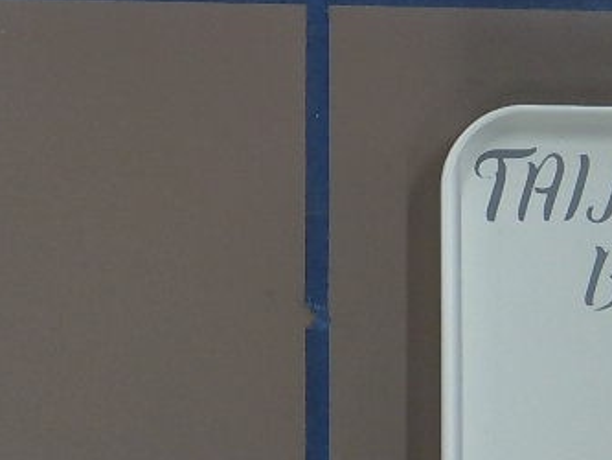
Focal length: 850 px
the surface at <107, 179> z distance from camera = 0.35m.
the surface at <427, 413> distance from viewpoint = 0.37m.
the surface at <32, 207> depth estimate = 0.34m.
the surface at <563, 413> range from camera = 0.37m.
